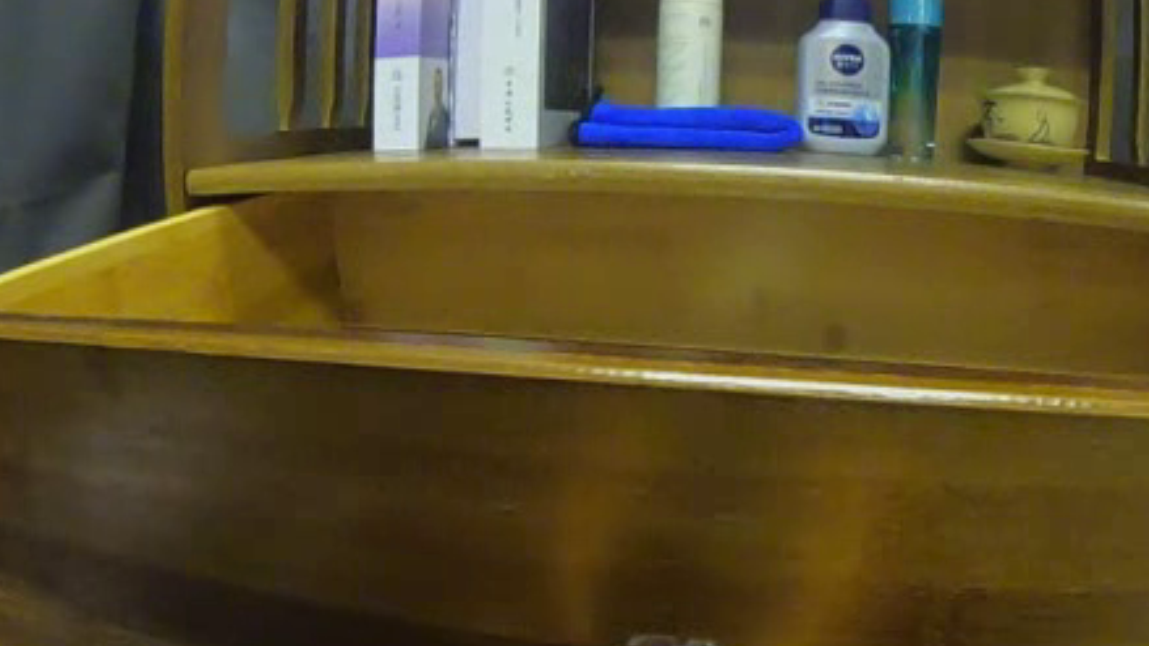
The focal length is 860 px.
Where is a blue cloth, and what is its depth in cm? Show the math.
Location: (621, 126)
Opposite edges: (579, 124), (799, 129)
Apparent span = √((799 - 579)² + (129 - 124)²) = 220 px
Actual span ≈ 13.2 cm
Depth = focal length · actual span / apparent span = 860 · 13.2 / 220 = 51.6 cm
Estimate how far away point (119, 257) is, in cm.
28.4
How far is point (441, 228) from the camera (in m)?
0.44
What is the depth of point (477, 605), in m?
0.15
